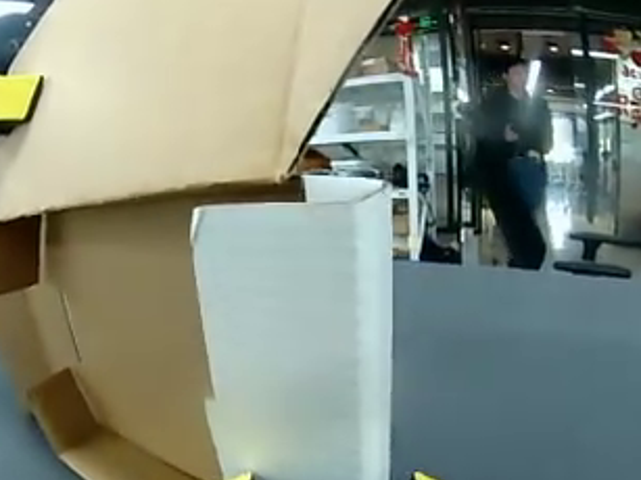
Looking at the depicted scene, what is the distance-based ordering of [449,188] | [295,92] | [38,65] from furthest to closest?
[449,188]
[38,65]
[295,92]

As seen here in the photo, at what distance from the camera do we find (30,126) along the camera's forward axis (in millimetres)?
156

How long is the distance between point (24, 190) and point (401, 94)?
2711 millimetres

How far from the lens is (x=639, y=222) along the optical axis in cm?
259.5

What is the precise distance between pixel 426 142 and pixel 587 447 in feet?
8.759

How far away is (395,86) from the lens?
2557 millimetres

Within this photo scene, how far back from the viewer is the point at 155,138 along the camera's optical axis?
10.3cm

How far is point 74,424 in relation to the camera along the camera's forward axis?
217 mm

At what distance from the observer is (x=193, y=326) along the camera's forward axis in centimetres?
16.1

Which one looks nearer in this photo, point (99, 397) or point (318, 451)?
point (318, 451)

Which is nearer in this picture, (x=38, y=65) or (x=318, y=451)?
(x=318, y=451)

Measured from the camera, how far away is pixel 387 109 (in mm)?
2738

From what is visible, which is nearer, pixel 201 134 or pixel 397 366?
pixel 201 134

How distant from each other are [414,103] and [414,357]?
241.4cm

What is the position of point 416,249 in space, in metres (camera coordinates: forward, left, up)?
(2.676, -0.590, -0.049)

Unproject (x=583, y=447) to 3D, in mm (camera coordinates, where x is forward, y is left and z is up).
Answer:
(179, -137, -101)

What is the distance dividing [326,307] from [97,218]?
0.144 m

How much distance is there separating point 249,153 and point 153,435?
17.6 centimetres

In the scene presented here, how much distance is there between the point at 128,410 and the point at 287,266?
172mm

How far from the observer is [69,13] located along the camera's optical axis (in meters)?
0.164

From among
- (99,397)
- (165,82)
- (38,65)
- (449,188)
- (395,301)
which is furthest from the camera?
(449,188)

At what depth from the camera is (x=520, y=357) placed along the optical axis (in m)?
0.291

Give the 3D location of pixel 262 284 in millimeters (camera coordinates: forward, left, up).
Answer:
(93, 12, -9)
